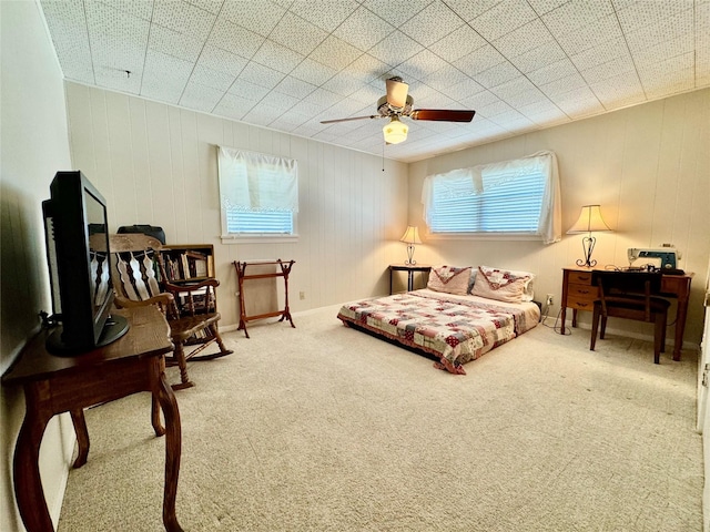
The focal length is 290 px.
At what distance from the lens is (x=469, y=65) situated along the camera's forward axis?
90.7 inches

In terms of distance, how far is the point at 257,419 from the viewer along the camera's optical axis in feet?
5.87

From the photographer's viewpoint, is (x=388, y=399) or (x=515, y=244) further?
(x=515, y=244)

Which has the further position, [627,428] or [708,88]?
[708,88]

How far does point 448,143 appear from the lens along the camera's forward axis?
419 centimetres

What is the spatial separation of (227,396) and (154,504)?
2.71 feet

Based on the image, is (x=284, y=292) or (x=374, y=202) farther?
(x=374, y=202)

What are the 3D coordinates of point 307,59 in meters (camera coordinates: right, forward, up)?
(-0.36, 2.22, 1.57)

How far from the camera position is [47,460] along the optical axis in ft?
3.67

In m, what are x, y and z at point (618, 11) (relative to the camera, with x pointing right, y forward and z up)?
(1.56, 1.74, 1.51)

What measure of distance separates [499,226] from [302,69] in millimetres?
3180

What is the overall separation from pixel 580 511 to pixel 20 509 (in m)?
1.89

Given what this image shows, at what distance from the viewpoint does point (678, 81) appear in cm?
252

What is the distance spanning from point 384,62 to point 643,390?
3.05m

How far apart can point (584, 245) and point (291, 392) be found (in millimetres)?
3607

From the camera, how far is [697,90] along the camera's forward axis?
2.67 meters

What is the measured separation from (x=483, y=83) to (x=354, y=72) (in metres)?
1.14

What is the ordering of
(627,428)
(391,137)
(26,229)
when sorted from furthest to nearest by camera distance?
(391,137) > (627,428) > (26,229)

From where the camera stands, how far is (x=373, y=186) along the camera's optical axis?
4.82 m

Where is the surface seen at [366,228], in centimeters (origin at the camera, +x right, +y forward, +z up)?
(19, 480, 61)

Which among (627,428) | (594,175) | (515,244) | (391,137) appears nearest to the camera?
(627,428)

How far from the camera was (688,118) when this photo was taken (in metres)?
2.73

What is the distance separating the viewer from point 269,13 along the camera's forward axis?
1772mm
